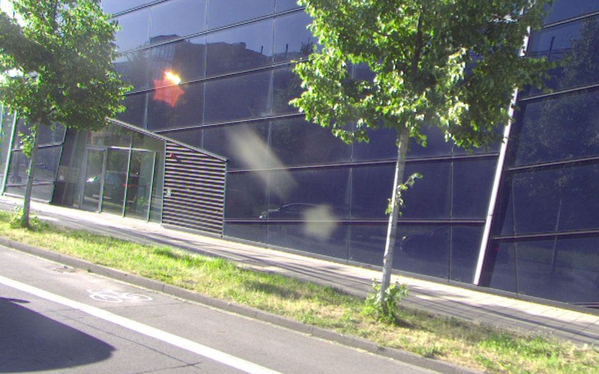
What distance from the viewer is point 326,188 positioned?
14.2 metres

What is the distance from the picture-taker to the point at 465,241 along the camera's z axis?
11.6m

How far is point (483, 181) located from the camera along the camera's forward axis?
11.4 m

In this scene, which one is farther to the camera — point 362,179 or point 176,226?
point 176,226

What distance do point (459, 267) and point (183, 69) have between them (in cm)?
1073

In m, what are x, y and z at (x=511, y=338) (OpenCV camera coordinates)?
(2.92, 2.01, 7.28)

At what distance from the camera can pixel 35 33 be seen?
13049 millimetres

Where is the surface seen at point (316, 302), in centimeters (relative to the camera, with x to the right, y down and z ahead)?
(26, 169, 847)

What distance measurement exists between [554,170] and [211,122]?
10.1m

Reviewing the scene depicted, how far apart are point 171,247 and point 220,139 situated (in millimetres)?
4957

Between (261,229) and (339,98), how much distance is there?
869 cm

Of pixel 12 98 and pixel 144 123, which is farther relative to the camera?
pixel 144 123

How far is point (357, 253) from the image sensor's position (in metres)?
13.4

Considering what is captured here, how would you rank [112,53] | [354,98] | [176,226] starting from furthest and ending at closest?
[176,226] > [112,53] > [354,98]

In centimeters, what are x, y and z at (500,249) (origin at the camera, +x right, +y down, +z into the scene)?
(413, 122, 1103)

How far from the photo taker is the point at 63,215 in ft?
61.7

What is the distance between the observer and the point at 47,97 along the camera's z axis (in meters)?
13.6

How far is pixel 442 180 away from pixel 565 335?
16.1 feet

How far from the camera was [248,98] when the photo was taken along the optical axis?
1620 centimetres

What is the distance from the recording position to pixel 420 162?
492 inches

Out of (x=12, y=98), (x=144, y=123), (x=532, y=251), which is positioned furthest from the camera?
(x=144, y=123)

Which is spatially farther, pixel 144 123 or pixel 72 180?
pixel 72 180

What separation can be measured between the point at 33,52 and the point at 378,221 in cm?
814
